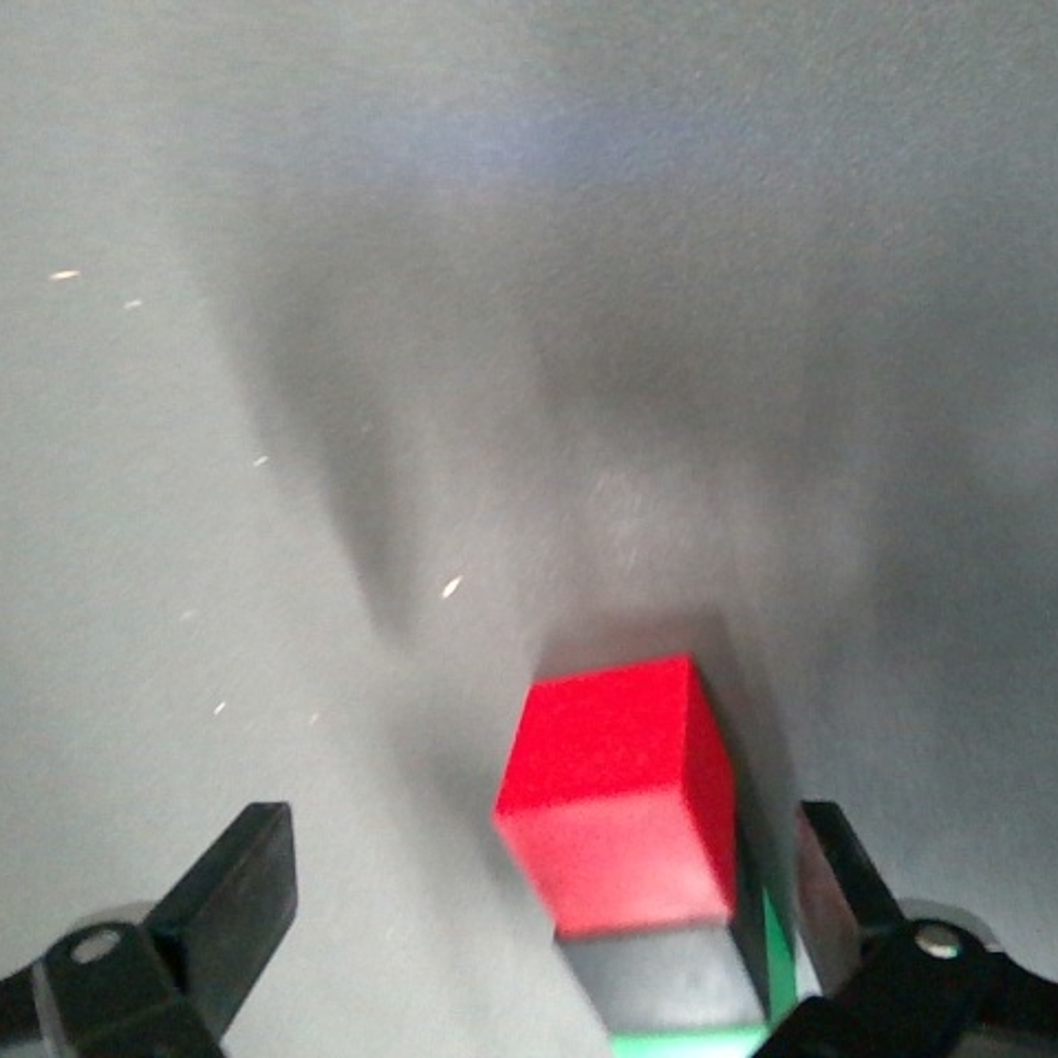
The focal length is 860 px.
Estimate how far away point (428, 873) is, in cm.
20.2
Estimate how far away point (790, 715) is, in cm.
16.8
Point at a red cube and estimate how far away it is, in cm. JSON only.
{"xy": [613, 814], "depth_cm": 13.7}
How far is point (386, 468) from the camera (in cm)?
15.4
